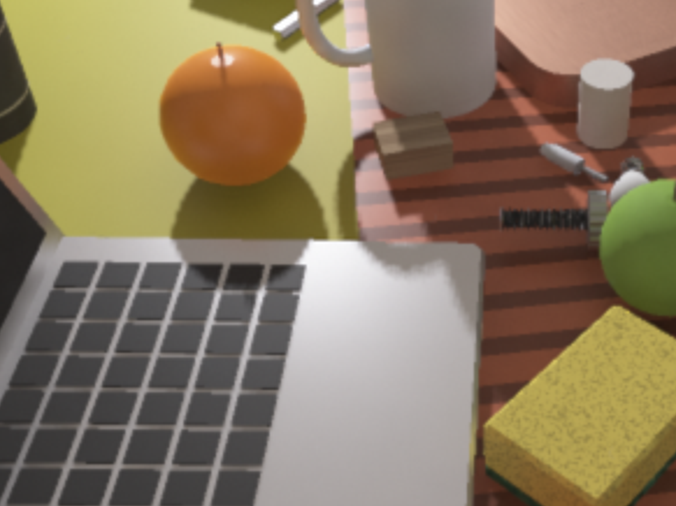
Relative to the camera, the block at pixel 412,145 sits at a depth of 22.6 inches.
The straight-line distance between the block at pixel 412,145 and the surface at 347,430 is 7.0 inches.
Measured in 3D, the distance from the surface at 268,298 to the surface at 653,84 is 10.5 inches.
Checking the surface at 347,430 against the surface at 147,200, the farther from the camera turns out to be the surface at 147,200.
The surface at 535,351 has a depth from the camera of 19.1 inches.
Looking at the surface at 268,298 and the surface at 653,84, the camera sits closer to the surface at 268,298.
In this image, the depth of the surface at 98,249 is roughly 21.5 inches.
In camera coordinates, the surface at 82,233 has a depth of 22.8 inches.
